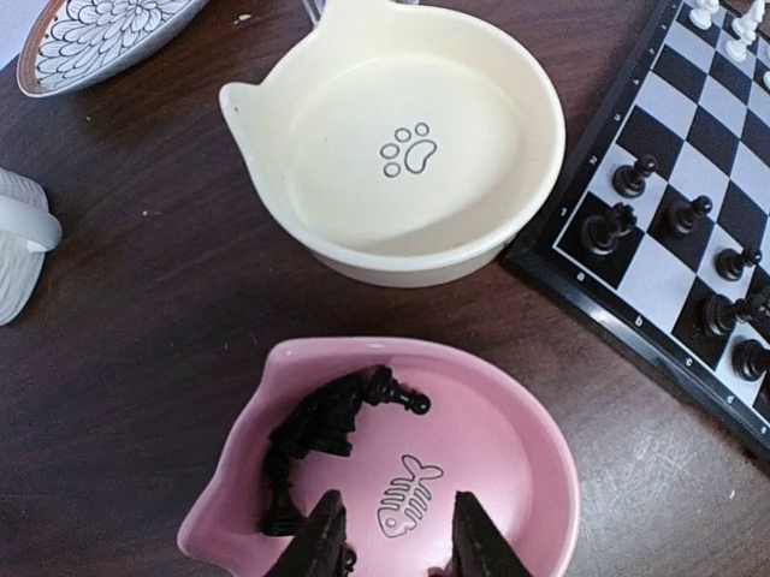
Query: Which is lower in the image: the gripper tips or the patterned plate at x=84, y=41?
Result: The gripper tips
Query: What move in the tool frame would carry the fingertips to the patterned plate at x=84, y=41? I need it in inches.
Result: Left 9.9 inches / up 7.4 inches / forward 8.3 inches
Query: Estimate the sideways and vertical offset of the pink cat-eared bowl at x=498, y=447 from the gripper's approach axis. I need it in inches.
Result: Right 1.5 inches / down 1.0 inches
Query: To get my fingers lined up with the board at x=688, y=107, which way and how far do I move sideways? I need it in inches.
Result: Right 6.0 inches
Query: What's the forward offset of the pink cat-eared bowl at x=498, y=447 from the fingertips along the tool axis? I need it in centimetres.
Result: Approximately 4.7 centimetres
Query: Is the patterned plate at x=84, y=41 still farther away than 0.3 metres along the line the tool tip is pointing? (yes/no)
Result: No
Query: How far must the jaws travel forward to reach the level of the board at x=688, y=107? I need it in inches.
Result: Approximately 5.0 inches
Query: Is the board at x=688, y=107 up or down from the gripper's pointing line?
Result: Up
